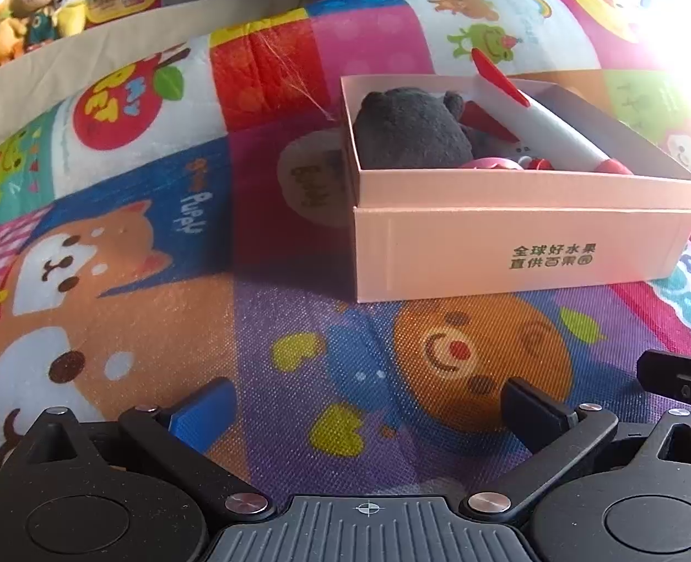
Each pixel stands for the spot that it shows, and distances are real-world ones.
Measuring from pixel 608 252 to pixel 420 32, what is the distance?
0.275 metres

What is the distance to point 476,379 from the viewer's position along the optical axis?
0.521 feet

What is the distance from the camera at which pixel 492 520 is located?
0.193 ft

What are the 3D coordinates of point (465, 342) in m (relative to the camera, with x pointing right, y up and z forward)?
(0.053, -0.027, 0.176)

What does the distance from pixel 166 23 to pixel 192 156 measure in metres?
0.726

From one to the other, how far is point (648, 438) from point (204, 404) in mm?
121

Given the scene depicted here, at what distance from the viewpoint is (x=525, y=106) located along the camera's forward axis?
236 mm

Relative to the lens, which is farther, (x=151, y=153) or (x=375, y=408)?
(x=151, y=153)

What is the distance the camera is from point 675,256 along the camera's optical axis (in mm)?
189

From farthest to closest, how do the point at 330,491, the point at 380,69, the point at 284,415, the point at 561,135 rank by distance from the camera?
the point at 380,69 > the point at 561,135 > the point at 284,415 > the point at 330,491

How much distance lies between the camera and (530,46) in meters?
0.340

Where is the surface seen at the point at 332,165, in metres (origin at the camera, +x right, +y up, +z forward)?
(-0.011, 0.095, 0.331)

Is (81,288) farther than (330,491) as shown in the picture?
Yes

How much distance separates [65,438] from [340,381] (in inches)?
4.22

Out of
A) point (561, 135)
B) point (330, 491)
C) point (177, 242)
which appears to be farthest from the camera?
point (177, 242)

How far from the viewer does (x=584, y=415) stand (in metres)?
0.090

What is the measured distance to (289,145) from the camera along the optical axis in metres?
0.350

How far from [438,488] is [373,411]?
0.040m

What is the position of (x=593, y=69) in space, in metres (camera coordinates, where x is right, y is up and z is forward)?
(0.267, 0.233, 0.347)

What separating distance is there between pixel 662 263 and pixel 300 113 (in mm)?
312

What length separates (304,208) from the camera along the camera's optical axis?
280 millimetres

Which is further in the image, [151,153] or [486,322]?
[151,153]

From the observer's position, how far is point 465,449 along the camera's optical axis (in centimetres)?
13.5
